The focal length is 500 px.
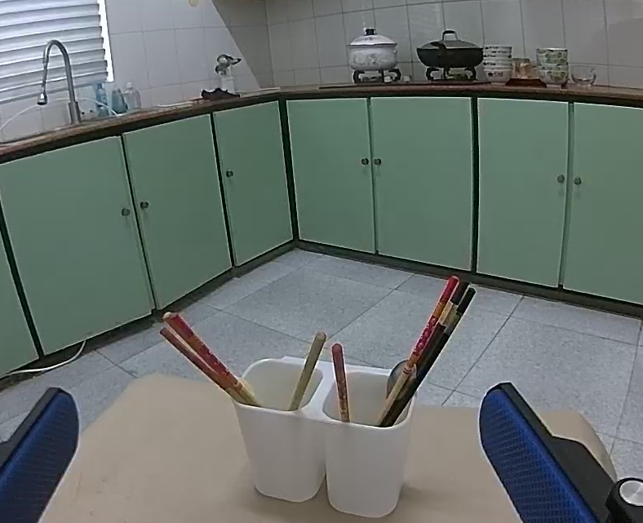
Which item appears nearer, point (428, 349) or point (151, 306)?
point (428, 349)

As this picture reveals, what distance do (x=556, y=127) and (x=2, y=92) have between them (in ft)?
7.134

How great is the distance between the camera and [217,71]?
8.450 ft

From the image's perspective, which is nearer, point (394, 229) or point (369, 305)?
point (369, 305)

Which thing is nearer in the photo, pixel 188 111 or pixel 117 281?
pixel 117 281

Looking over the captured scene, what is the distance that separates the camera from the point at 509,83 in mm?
1709

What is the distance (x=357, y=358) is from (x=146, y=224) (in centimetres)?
90.8

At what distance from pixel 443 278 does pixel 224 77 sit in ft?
5.079

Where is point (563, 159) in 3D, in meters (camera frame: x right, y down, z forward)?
(0.861, -0.350, 1.597)

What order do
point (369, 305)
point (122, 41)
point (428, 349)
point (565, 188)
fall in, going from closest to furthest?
point (428, 349) → point (565, 188) → point (369, 305) → point (122, 41)

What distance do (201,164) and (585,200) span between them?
58.49 inches

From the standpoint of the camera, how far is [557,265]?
1.745 metres

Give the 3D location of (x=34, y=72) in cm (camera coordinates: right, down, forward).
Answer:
(-123.0, -82.0, 179.7)

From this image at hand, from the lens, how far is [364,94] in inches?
79.29

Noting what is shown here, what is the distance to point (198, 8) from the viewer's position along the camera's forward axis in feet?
7.933

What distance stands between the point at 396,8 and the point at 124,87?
142.1 cm

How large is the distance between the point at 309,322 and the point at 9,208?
3.704 feet

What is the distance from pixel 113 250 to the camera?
1686mm

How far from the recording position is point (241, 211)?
220.4 cm

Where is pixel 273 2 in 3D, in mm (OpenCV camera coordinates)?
(-268, -1576, 2757)

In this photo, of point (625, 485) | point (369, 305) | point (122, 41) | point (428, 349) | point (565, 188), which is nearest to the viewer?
point (625, 485)

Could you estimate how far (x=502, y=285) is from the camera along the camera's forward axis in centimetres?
194.7

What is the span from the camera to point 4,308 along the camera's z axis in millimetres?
1410
